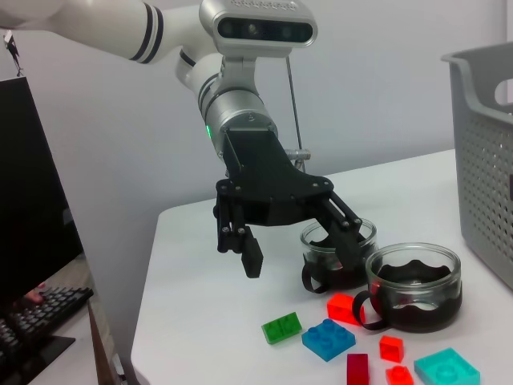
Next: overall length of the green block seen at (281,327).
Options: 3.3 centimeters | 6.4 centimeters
3.3 centimeters
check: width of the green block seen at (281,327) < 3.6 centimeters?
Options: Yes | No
Yes
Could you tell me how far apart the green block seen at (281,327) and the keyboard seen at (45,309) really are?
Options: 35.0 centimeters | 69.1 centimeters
69.1 centimeters
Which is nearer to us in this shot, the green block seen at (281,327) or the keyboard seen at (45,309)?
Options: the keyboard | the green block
the green block
